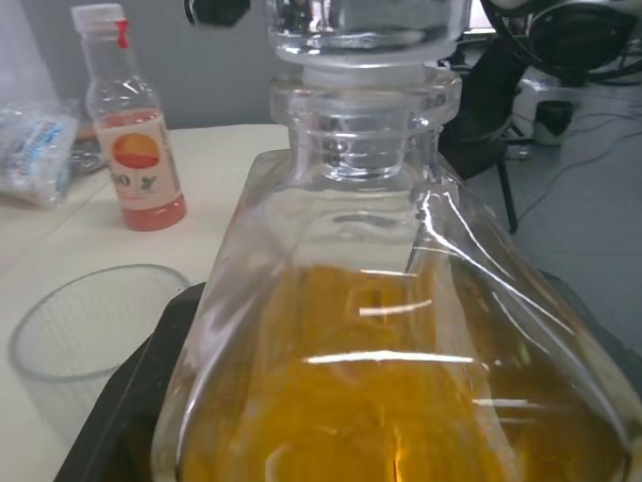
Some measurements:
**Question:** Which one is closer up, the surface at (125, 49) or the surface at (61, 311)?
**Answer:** surface at (61, 311)

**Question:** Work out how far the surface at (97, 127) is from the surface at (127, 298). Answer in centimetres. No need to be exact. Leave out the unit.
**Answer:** 25

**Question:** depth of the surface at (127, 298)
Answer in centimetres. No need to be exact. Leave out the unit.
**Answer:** 20

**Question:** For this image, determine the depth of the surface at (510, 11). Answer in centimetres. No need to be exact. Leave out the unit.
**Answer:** 30

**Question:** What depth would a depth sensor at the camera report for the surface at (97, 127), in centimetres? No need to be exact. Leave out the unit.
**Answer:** 38

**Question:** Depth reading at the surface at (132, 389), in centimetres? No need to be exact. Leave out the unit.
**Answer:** 6

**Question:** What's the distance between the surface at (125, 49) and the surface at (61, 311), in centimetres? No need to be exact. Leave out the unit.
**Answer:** 27

